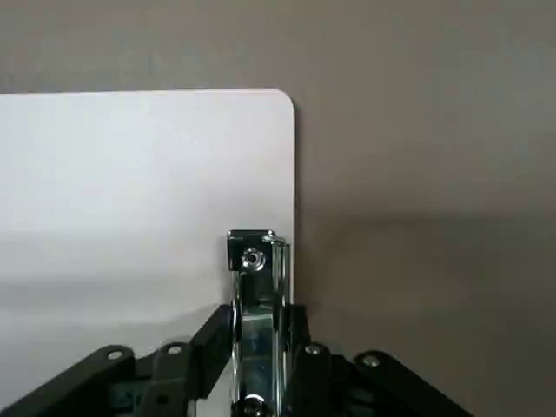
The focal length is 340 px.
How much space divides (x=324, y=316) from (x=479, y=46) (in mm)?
144

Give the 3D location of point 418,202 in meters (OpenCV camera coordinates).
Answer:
(0.066, -0.005, 0.159)

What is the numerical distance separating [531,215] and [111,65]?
0.21 m

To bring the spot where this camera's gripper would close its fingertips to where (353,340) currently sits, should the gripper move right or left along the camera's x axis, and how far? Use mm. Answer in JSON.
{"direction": "right", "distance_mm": 45}

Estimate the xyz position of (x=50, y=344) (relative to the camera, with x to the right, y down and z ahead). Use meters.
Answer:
(-0.118, 0.067, 0.172)

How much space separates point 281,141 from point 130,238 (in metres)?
0.09

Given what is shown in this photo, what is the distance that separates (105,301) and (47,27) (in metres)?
0.14

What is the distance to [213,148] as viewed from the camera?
160mm

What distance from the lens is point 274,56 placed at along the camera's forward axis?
15.6cm

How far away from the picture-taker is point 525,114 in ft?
0.50

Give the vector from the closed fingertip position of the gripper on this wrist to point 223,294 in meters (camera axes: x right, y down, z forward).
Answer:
(-0.019, -0.011, 0.009)

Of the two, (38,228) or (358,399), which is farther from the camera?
(38,228)

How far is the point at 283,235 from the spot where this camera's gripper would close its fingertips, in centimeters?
4.1

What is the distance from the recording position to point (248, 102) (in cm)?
15.6

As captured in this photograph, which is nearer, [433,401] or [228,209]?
[433,401]

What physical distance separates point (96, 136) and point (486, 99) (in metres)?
0.18

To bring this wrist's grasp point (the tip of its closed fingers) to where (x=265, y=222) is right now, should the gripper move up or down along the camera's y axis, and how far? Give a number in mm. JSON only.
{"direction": "up", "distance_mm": 46}

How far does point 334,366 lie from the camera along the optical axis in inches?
4.28

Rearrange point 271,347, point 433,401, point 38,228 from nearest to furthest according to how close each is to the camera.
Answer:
1. point 433,401
2. point 271,347
3. point 38,228

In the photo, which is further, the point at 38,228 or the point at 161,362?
the point at 38,228

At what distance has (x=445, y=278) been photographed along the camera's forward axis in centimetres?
16.1

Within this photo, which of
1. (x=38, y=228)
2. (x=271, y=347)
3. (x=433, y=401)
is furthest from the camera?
(x=38, y=228)

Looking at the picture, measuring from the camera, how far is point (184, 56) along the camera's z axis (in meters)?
0.16

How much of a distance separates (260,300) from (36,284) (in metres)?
0.12

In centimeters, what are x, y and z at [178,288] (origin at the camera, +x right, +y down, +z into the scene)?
(-5.0, 3.7, 16.6)

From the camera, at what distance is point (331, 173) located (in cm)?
16.0

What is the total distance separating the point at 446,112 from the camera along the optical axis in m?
0.15
